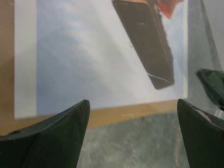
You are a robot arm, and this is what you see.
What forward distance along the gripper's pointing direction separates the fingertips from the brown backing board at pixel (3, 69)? 0.015 meters
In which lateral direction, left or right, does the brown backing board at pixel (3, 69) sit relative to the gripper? left
